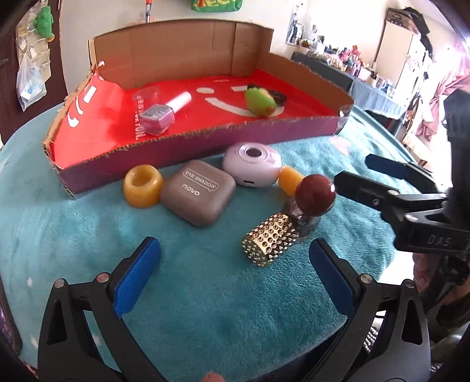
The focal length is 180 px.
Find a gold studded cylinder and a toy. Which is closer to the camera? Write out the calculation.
Gold studded cylinder: pixel (276, 234), depth ≈ 10.6 cm
Toy: pixel (253, 164), depth ≈ 14.5 cm
Compare the depths: 10.6 < 14.5
Closer: gold studded cylinder
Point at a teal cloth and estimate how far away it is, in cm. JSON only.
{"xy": [209, 311], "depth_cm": 9.0}
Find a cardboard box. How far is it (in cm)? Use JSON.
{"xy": [95, 140], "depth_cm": 15.2}
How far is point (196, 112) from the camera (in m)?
0.23
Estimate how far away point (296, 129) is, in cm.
19.0
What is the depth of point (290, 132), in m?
0.19
